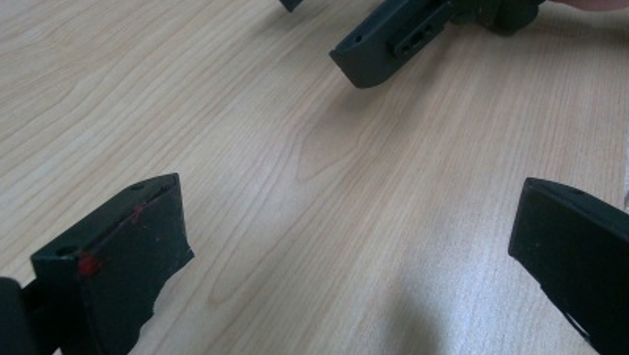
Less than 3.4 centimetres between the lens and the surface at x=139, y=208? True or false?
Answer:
False
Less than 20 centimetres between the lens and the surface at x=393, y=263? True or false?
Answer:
True
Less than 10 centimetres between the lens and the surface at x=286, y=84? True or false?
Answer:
False
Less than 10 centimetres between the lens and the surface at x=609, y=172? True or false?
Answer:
False
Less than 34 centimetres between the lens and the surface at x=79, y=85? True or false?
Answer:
True
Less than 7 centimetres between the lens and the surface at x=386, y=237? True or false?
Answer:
False
